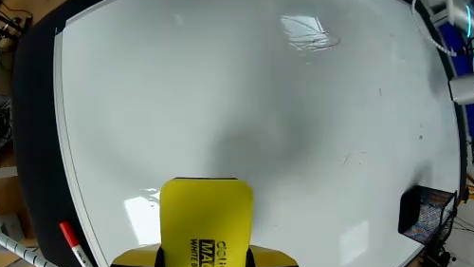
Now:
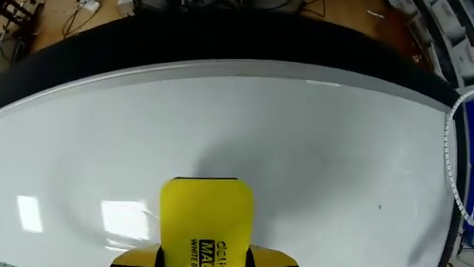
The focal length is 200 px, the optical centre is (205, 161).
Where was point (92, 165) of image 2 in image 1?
[246, 0]
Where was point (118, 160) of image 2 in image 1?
out of view
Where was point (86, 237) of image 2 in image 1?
[252, 40]
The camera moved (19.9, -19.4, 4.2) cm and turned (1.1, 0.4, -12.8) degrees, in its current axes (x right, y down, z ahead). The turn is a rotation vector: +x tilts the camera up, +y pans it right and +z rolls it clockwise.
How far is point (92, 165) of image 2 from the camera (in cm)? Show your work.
In image 1: (246, 0)
Lens distortion: too large to triangulate
Depth by eye ≈ 15.9 cm
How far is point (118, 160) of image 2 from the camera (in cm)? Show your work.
In image 1: out of view, so can't triangulate
Depth by eye ≈ 15.8 cm
